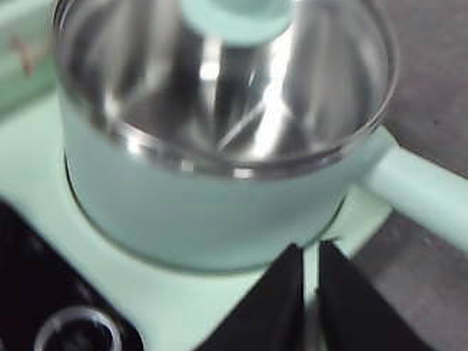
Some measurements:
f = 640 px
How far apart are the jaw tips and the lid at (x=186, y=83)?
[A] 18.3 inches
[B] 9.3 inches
[B]
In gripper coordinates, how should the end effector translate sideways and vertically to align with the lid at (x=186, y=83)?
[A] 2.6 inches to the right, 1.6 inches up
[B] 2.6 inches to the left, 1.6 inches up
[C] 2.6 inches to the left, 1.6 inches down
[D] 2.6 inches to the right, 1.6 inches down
[C]
